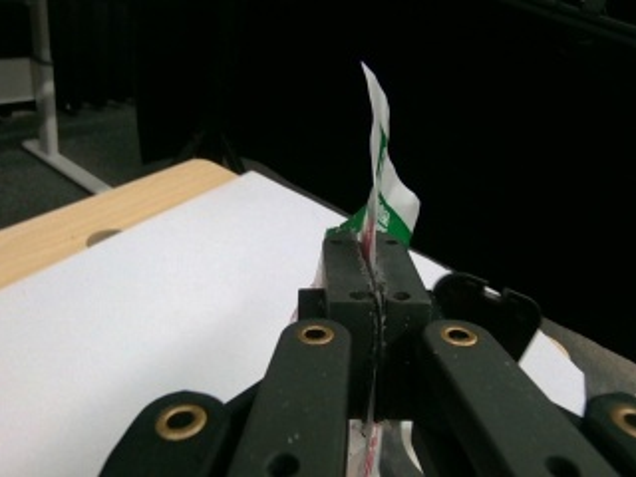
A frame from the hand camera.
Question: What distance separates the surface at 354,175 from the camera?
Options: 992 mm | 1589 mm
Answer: 1589 mm

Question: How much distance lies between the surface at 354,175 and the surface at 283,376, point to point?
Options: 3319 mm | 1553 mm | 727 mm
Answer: 1553 mm

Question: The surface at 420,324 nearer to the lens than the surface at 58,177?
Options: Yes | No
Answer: Yes

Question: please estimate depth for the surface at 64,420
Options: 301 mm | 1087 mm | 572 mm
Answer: 301 mm

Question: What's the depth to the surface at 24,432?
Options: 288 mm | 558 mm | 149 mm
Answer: 288 mm

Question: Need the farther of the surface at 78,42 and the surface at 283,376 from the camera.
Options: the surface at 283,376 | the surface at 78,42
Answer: the surface at 78,42

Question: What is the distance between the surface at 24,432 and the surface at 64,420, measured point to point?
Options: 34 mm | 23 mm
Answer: 23 mm

